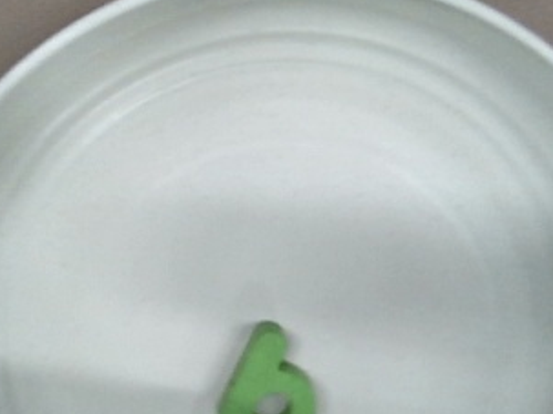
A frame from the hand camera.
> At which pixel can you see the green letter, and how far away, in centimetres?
x=267, y=389, 19cm
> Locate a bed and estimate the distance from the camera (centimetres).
not in this picture
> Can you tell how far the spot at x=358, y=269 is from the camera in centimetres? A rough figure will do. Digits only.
19
